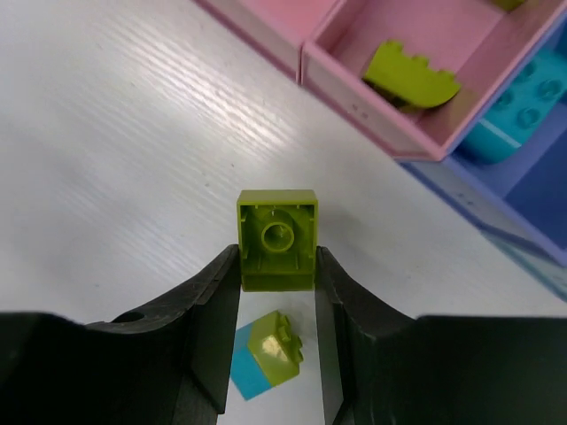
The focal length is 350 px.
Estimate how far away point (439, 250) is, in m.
0.226
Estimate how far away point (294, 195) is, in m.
0.143
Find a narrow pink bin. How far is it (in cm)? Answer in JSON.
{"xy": [475, 40], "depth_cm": 20.4}
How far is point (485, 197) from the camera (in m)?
0.145
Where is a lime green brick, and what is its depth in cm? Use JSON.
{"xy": [276, 219], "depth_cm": 13.8}
